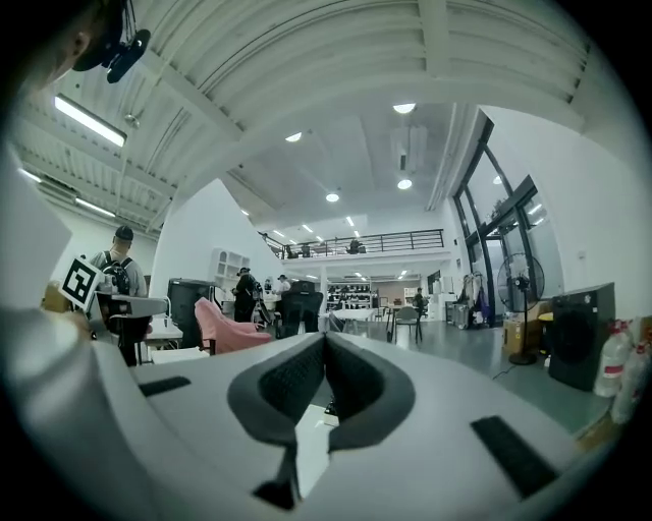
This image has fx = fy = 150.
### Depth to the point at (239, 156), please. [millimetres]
approx. 1282 mm

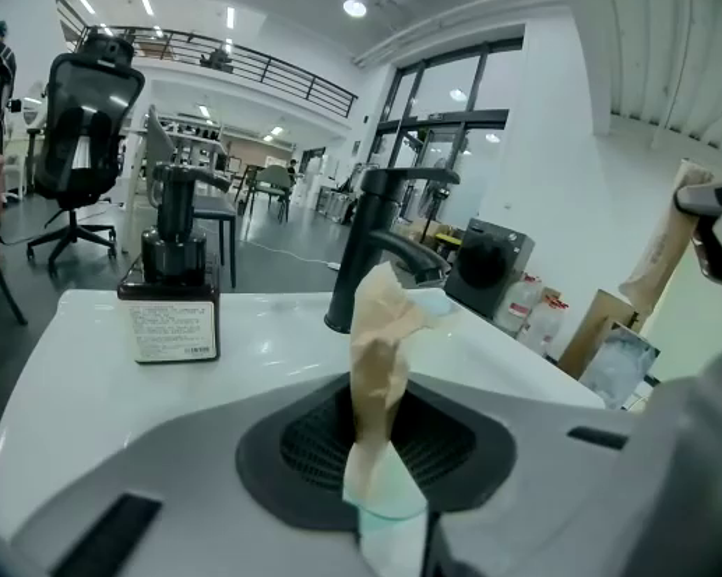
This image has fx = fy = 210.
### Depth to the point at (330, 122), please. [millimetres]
approx. 4495 mm

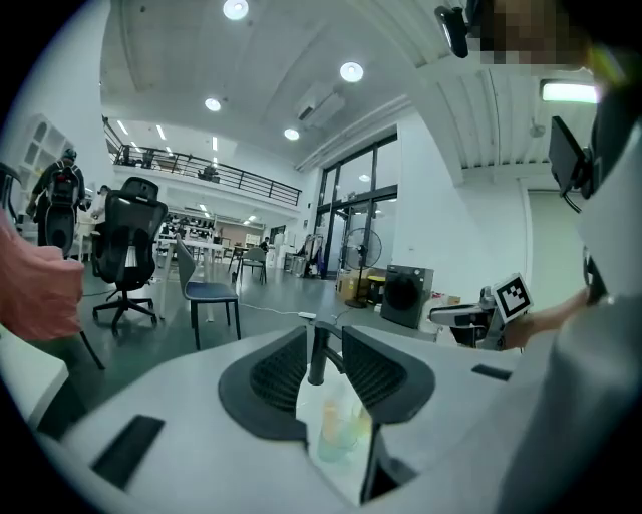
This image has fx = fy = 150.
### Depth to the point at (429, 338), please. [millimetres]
approx. 1486 mm

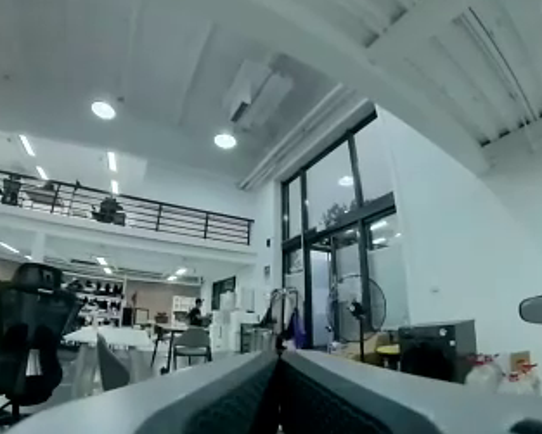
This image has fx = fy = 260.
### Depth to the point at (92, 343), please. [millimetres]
approx. 1396 mm

